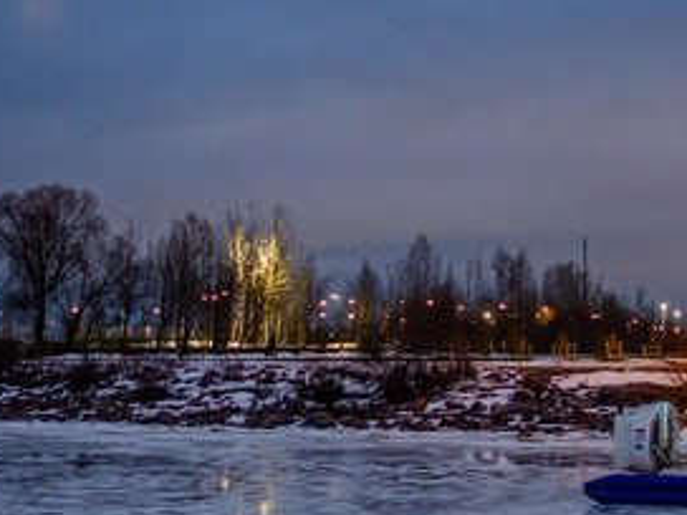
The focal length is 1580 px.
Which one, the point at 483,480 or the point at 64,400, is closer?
the point at 483,480

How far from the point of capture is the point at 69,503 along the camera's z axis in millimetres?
34931

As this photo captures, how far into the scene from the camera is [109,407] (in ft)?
249

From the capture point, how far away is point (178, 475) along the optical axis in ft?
139

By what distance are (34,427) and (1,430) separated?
1.91 meters

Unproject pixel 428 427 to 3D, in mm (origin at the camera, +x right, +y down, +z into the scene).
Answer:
(3442, 6923, 64044)

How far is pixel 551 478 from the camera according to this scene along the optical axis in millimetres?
40798

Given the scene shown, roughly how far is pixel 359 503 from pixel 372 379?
3980 cm

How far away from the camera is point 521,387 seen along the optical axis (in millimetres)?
68541

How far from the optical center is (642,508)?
33588 millimetres

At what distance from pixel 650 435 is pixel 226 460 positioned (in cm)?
1609

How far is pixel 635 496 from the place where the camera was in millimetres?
33870

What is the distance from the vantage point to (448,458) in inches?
1902

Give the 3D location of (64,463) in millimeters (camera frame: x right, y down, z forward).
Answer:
(-8289, 6126, 47423)

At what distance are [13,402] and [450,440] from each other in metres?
30.8

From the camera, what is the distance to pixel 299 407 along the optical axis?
70513mm

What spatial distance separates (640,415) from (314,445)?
796 inches

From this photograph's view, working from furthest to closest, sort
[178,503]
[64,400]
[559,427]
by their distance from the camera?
[64,400]
[559,427]
[178,503]

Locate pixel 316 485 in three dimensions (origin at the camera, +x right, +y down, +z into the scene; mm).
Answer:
(-644, 5622, 38943)

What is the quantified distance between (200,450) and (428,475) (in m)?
13.2

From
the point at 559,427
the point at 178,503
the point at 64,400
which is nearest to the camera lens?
the point at 178,503
